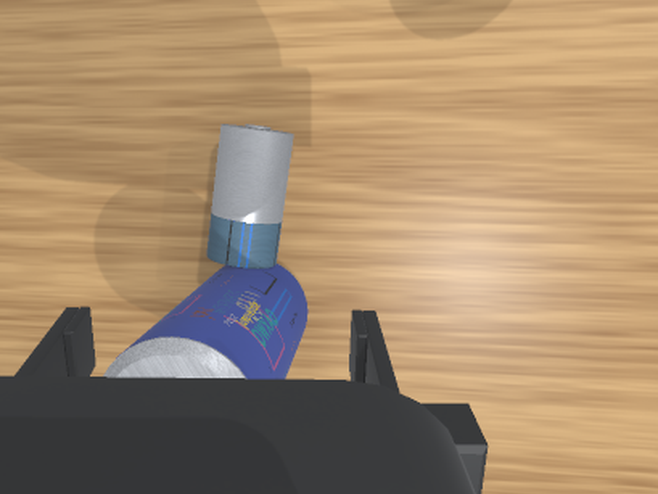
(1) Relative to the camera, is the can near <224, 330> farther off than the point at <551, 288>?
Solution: No.
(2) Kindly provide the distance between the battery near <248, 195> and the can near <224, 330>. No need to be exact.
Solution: That's roughly 3 inches.
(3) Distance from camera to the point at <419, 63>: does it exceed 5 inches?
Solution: Yes.
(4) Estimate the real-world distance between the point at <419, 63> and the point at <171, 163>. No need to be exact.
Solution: Close to 5 inches.
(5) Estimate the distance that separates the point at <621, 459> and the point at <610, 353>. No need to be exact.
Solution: That's roughly 2 inches.
